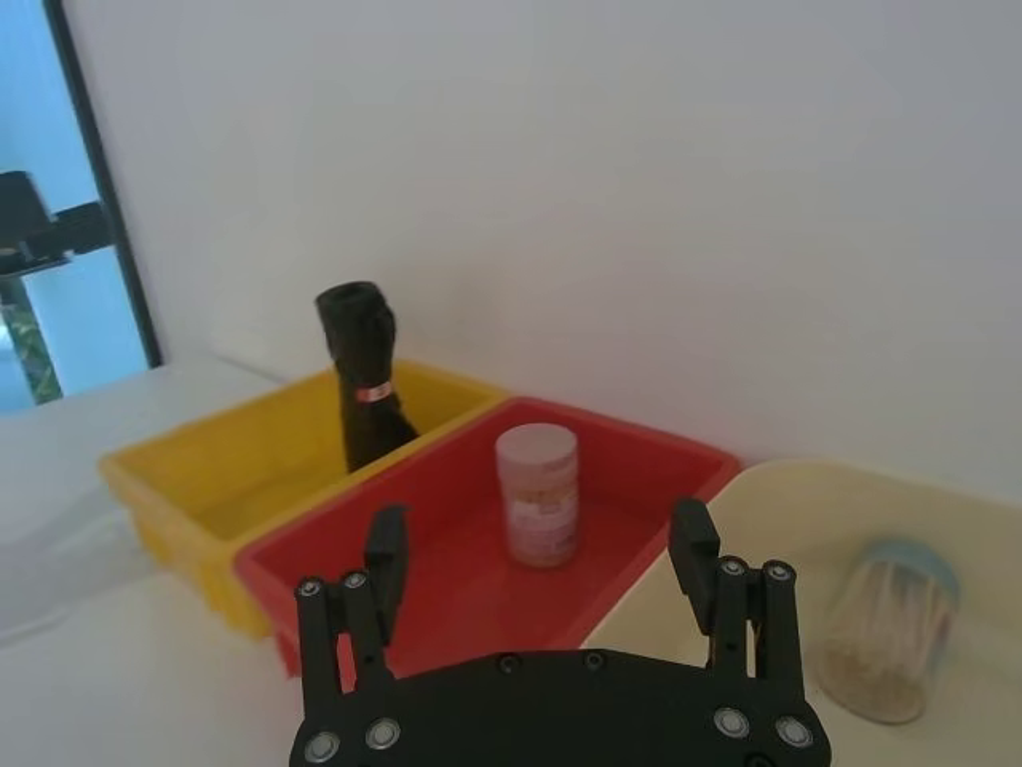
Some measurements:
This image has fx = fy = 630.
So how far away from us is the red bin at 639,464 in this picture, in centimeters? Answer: ~41.5 cm
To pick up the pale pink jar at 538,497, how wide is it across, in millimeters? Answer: ~46 mm
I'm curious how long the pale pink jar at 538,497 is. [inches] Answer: ~3.5 in
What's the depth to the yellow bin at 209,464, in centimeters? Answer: ~47.7 cm
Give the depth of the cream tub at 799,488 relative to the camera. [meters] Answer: ~0.357 m
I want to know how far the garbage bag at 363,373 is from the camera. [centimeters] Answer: ~43.7 cm
